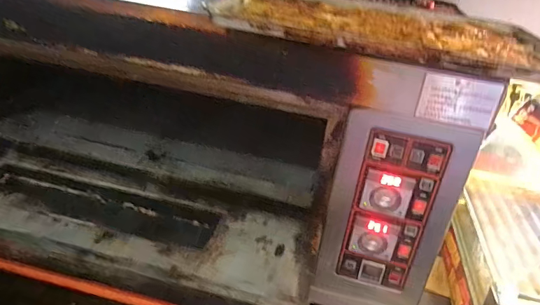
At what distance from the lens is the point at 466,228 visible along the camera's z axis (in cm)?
103.2

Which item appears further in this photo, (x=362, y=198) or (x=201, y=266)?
(x=362, y=198)

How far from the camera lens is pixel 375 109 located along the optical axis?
0.72m

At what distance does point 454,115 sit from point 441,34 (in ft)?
0.56

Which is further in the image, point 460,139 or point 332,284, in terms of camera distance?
point 332,284

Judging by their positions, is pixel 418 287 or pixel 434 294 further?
pixel 434 294

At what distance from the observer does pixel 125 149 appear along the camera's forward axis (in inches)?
43.33

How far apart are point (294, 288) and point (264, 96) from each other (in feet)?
1.19

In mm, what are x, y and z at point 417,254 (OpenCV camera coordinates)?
(310, 213, 827)

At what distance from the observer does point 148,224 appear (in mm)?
879

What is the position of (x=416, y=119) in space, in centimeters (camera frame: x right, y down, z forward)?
(26.3, -5.9, 70.0)

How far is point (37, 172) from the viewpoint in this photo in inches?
37.34

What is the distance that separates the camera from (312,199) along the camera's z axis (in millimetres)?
918

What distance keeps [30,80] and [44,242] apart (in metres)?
0.56

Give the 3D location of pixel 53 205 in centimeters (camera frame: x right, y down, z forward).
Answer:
(-48.0, 11.7, 91.4)

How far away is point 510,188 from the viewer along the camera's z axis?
1145mm

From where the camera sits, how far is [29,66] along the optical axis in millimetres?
1085

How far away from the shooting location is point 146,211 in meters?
0.90

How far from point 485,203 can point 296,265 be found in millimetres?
651

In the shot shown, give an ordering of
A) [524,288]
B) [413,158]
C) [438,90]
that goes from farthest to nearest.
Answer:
[524,288], [413,158], [438,90]

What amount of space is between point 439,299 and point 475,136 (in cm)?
56.3

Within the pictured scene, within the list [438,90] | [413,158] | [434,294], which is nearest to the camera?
[438,90]

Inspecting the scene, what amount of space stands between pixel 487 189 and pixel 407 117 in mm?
609
